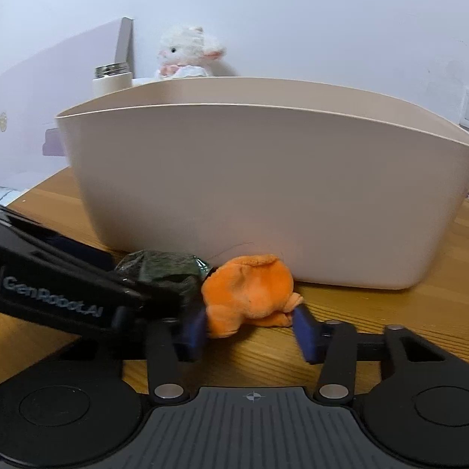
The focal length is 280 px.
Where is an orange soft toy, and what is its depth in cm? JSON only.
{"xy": [251, 289], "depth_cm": 14.9}
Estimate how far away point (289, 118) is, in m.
0.112
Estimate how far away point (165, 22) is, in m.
0.491
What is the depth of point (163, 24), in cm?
49.5
